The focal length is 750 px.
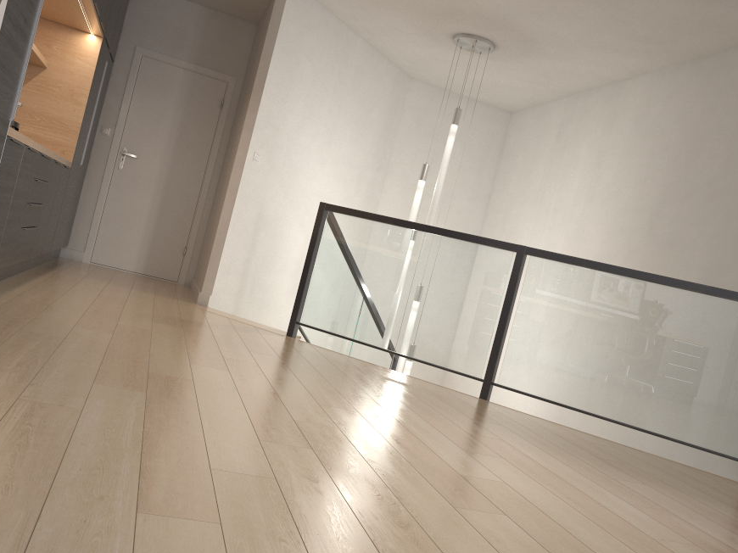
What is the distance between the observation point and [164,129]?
742 cm

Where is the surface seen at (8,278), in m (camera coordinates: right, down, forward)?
(-2.26, 0.01, 4.78)

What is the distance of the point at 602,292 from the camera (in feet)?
14.6

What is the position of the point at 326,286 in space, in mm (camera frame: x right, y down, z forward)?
(-305, 70, 5382)

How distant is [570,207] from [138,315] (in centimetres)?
387

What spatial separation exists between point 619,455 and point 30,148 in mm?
3559

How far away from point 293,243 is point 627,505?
4.56 m

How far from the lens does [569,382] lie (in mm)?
4488

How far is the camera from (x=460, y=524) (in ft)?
6.76

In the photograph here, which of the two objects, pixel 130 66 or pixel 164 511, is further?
pixel 130 66

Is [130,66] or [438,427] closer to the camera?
[438,427]

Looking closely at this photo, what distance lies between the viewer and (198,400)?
9.06 ft

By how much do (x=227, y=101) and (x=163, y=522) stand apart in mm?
6445

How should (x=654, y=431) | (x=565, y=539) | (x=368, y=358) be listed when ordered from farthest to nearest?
1. (x=368, y=358)
2. (x=654, y=431)
3. (x=565, y=539)

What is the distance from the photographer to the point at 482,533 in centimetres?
202

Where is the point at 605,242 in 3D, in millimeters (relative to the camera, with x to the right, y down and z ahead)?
(1899, -276, 5989)

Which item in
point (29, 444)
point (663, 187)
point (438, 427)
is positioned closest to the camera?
point (29, 444)

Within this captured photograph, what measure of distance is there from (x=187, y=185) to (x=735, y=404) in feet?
17.7

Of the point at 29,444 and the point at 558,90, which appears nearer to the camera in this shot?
the point at 29,444

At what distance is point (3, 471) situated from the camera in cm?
165

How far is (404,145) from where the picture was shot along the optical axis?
807 cm

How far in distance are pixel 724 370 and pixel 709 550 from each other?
75.1 inches

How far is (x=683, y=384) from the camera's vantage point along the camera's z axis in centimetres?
418
